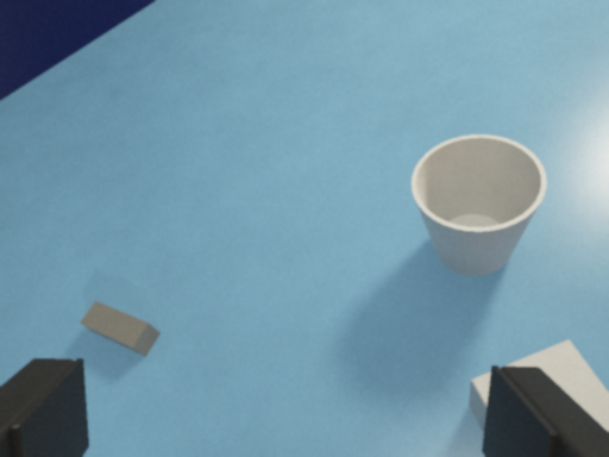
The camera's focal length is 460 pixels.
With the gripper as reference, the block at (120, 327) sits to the left.
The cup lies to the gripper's right.
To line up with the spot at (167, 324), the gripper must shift left.
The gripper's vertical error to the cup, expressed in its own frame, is 1.2 centimetres up.
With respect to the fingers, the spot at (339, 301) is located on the right.
